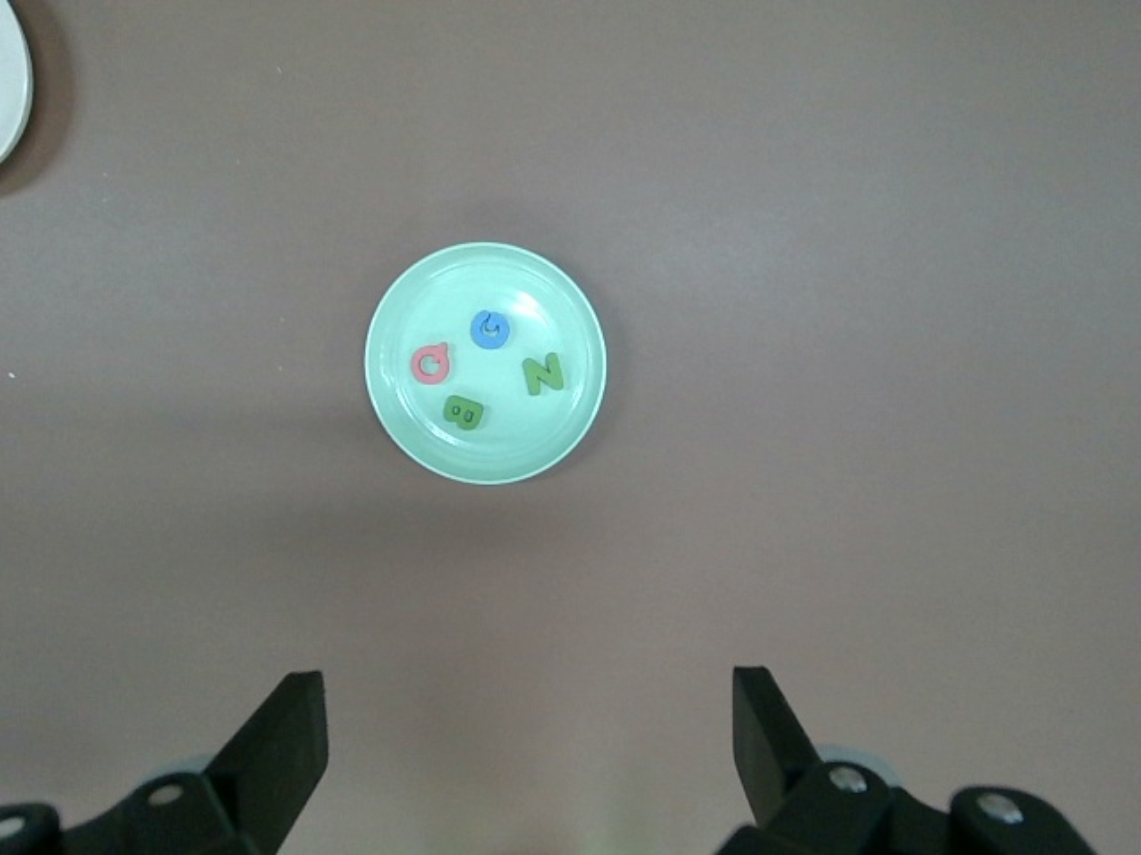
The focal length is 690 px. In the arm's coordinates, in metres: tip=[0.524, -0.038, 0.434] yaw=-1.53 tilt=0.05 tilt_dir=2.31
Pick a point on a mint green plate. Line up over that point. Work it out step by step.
Mint green plate: at (519, 439)
Where the gripper would land: (575, 428)
Offset right in the image ≈ -0.047 m
Offset up in the image ≈ -0.011 m
Image right, in the arm's axes = (cos(yaw), sin(yaw)) = (cos(-1.53), sin(-1.53)) = (0.041, -0.999)
Image up, in the arm's axes = (-sin(yaw), cos(yaw)) = (0.999, 0.041)
Move = offset right · image right + offset up · image up = -0.047 · (0.041, -0.999) + (-0.011) · (0.999, 0.041) = (-0.013, 0.047) m
Target = tip + move = (0.524, -0.038) + (-0.013, 0.047) = (0.511, 0.009) m
Distance to move = √((-0.013)² + 0.047²) = 0.049 m
Already lined up (within 0.02 m)? 0.049 ≥ 0.02, so no
